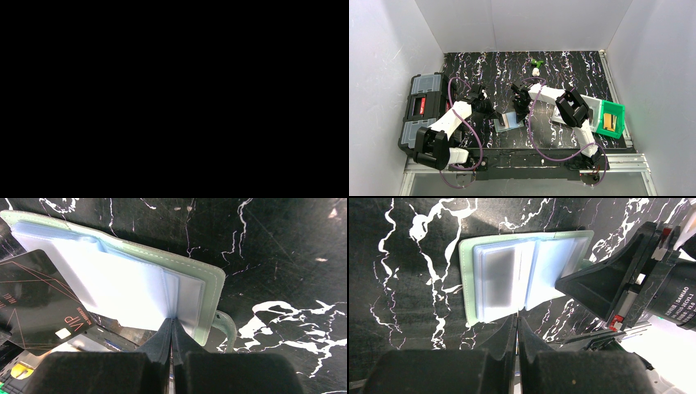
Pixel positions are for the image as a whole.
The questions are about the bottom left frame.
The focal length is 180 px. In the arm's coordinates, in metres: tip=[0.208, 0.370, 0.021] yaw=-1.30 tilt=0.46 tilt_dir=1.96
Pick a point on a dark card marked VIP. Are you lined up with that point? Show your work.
Dark card marked VIP: at (40, 300)
Spot straight below the gripper: (174, 316)
Error right in the picture ≈ -0.084 m
Error up in the picture ≈ 0.030 m
Picture right, in the arm's axes = (cos(yaw), sin(yaw)) = (cos(-1.30), sin(-1.30)) = (0.267, -0.964)
Picture up, in the arm's axes = (-sin(yaw), cos(yaw)) = (0.964, 0.267)
Move = error right × picture right + error up × picture up = -0.084 × (0.267, -0.964) + 0.030 × (0.964, 0.267) = (0.006, 0.089) m
Goal = tip + move = (0.208, 0.370) + (0.006, 0.089) = (0.214, 0.459) m
Distance to move = √(0.006² + 0.089²) = 0.089 m
Lined up (within 0.02 m)? 0.089 ≥ 0.02, so no
